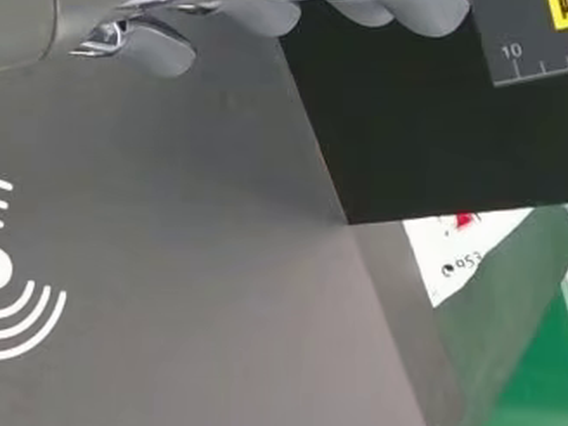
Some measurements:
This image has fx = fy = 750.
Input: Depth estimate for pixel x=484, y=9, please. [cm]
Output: About 25.3 centimeters
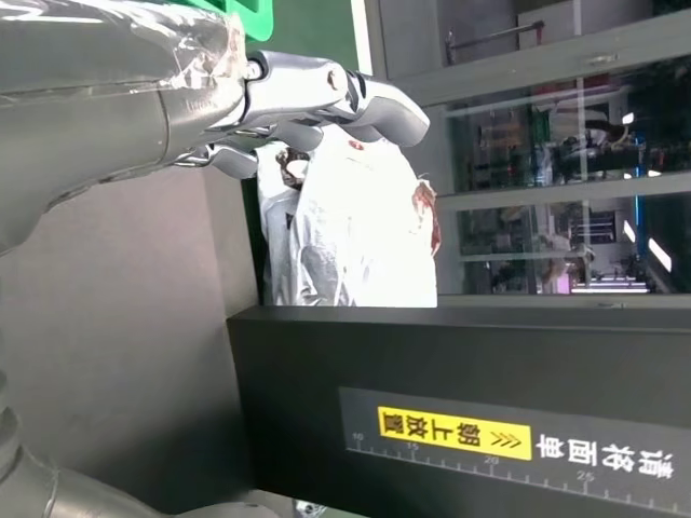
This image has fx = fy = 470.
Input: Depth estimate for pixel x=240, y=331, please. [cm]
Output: About 32.9 centimeters
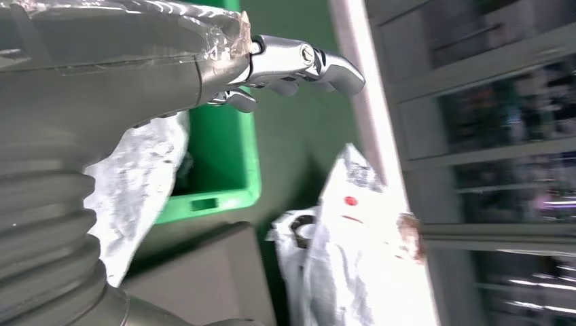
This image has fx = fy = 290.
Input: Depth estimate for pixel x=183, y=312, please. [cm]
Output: About 26.6 centimeters
